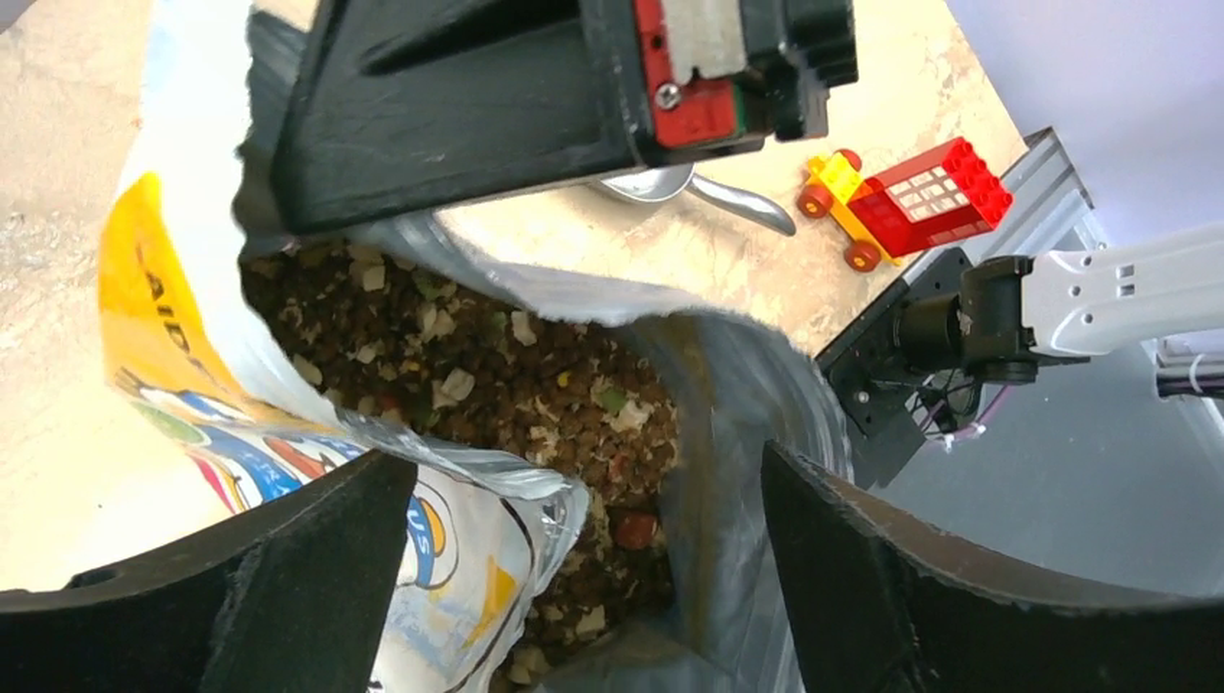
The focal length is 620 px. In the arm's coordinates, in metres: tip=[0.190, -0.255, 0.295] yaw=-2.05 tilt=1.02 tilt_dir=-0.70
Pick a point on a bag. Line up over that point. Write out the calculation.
Bag: at (218, 83)
Spot straight below the gripper: (461, 442)
Gap right in the picture ≈ -0.074 m
Gap up in the picture ≈ 0.061 m
Picture right, in the arm's axes = (cos(yaw), sin(yaw)) = (cos(-2.05), sin(-2.05)) = (-0.461, -0.887)
Picture up, in the arm's axes = (-sin(yaw), cos(yaw)) = (0.887, -0.461)
Move = gap right * picture right + gap up * picture up = -0.074 * (-0.461, -0.887) + 0.061 * (0.887, -0.461) = (0.088, 0.038) m
Target = tip + move = (0.190, -0.255) + (0.088, 0.038) = (0.278, -0.217) m
Length of the move = sqrt(0.088^2 + 0.038^2) = 0.096 m
Lined up already (within 0.02 m)? 0.096 >= 0.02, so no
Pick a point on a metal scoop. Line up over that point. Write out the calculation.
Metal scoop: at (651, 186)
Spot straight below the gripper: (461, 442)
Gap right in the picture ≈ 0.129 m
Gap up in the picture ≈ 0.189 m
Picture right, in the arm's axes = (cos(yaw), sin(yaw)) = (cos(-2.05), sin(-2.05)) = (-0.461, -0.887)
Picture up, in the arm's axes = (-sin(yaw), cos(yaw)) = (0.887, -0.461)
Move = gap right * picture right + gap up * picture up = 0.129 * (-0.461, -0.887) + 0.189 * (0.887, -0.461) = (0.108, -0.202) m
Target = tip + move = (0.190, -0.255) + (0.108, -0.202) = (0.298, -0.457) m
Length of the move = sqrt(0.108^2 + (-0.202)^2) = 0.229 m
Lined up already (within 0.02 m)? 0.229 >= 0.02, so no
